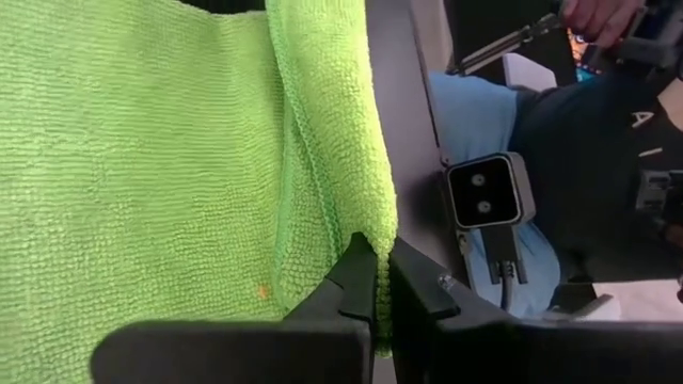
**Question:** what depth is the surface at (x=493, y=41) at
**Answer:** It's 163.6 cm away.

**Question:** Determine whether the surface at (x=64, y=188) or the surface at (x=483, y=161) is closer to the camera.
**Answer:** The surface at (x=64, y=188) is the nearer one.

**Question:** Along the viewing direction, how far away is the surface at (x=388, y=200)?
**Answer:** The depth is 9.5 cm.

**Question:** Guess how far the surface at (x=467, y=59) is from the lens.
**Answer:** Around 155.9 cm.

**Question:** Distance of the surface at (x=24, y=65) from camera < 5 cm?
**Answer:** No.

